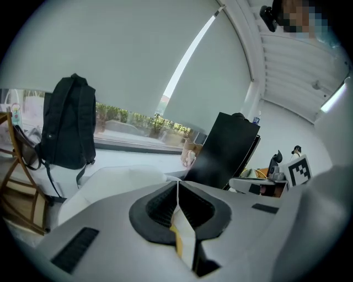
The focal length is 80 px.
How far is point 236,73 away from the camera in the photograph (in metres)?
0.966

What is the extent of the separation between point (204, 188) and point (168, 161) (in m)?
0.810

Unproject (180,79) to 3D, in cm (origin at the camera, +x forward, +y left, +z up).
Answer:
(58.6, -2.6, 49.1)

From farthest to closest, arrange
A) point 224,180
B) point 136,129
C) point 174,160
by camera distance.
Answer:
point 174,160
point 136,129
point 224,180

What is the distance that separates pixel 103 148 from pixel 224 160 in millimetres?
1001

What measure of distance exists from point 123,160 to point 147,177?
28.8 centimetres

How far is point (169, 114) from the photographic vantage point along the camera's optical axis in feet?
2.275

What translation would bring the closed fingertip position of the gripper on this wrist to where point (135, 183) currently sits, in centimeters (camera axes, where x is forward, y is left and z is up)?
(27.5, 23.2, -18.3)

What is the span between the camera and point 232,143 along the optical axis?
0.582 m

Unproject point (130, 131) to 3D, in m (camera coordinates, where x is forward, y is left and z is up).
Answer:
(0.809, 0.490, 0.092)

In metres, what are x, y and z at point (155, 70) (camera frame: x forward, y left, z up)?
(0.483, 0.155, 0.504)

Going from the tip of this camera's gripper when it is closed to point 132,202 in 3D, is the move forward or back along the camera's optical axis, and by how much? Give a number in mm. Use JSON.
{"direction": "back", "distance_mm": 56}

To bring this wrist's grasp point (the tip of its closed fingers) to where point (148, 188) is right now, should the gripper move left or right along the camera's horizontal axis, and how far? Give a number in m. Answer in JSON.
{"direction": "left", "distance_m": 0.038}

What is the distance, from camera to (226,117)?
62.6cm

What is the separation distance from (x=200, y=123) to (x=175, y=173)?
649 mm

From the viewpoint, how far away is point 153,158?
2.595 ft

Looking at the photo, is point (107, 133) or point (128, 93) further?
point (107, 133)

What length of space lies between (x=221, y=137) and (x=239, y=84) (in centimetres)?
138.5

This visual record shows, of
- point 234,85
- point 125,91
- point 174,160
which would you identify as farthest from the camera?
point 234,85

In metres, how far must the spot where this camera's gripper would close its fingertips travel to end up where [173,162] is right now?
0.816

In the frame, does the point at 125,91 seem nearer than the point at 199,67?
Yes

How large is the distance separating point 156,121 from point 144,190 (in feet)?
3.043

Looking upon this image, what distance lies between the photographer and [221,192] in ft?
0.228

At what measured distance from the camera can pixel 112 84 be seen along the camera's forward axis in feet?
1.270

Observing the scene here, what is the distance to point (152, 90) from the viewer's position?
0.557 metres

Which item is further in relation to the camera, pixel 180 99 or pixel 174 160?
pixel 174 160

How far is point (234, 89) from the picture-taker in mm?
1120
